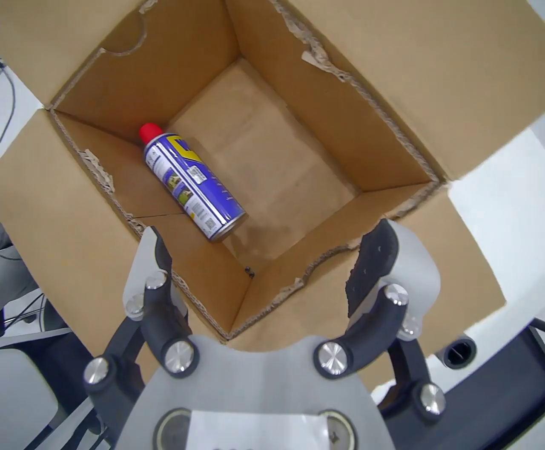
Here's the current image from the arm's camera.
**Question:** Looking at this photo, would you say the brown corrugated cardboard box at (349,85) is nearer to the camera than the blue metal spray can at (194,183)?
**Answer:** Yep.

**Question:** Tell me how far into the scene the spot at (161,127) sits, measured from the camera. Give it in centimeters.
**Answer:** 32.8 cm.

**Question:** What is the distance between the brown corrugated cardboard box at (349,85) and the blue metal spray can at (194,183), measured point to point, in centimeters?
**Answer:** 20.5 cm.

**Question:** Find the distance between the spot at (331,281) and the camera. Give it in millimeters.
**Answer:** 168 mm.

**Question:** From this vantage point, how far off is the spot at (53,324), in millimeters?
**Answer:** 664 mm.

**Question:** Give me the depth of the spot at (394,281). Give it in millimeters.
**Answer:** 73 mm.

